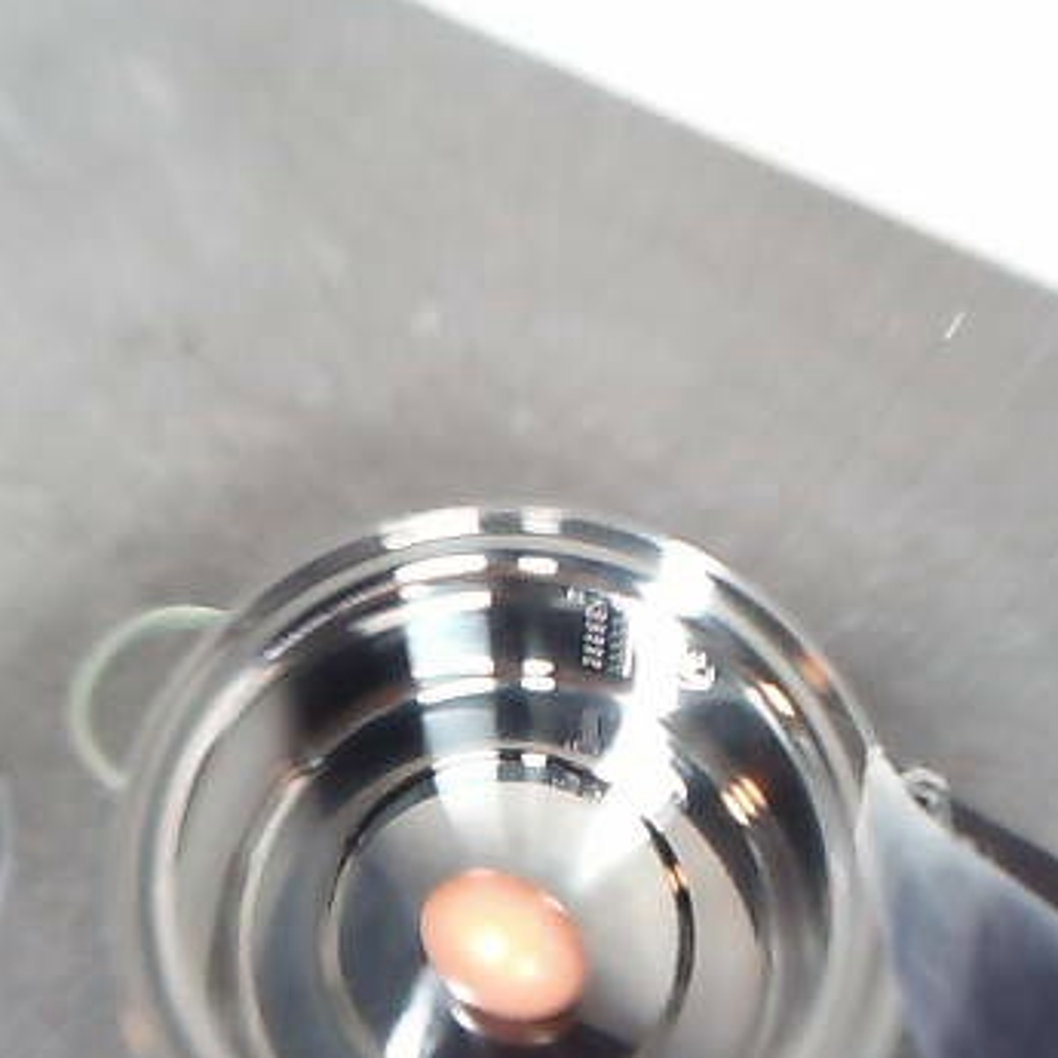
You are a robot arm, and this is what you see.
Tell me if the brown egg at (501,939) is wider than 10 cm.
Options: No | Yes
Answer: No
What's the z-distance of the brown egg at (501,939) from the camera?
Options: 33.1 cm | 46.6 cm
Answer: 46.6 cm
